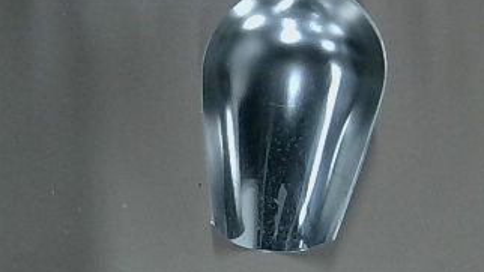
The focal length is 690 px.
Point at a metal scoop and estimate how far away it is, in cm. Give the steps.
Location: (293, 74)
Edge pixels: (212, 37), (379, 37)
Size in pixels = 379 - 212 = 167 px
Physical size ≈ 8.6 cm
Distance from the camera = focal length * physical size / size in pixels = 690 * 8.6 / 167 = 35.5 cm
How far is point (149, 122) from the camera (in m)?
0.407
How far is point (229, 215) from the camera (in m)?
0.385
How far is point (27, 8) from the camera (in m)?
0.414
